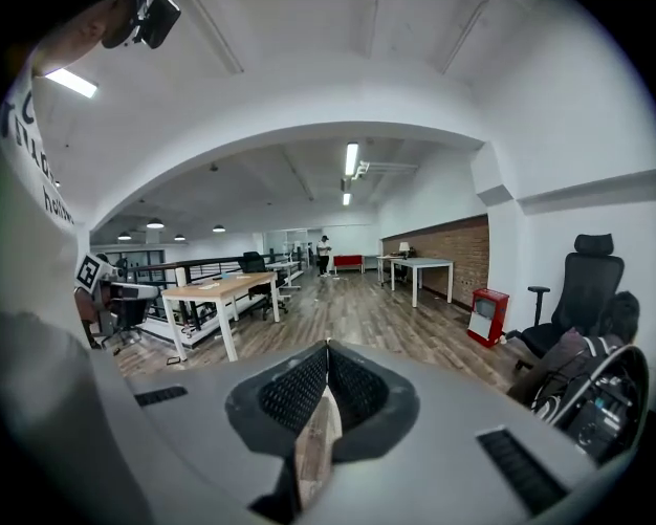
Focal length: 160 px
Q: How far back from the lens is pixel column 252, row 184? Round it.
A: 4.5 meters.
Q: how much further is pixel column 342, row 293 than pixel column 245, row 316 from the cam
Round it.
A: 1.2 meters.
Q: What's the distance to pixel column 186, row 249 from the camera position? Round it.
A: 5.9 meters.
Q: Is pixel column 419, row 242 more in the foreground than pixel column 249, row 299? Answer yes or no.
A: No.
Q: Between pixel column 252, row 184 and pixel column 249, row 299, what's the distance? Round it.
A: 3.7 meters.
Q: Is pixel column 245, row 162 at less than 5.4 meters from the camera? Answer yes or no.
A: Yes.
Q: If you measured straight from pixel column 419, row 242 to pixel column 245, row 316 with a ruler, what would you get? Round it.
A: 4.0 meters.
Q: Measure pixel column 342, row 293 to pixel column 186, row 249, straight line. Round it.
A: 7.4 meters.
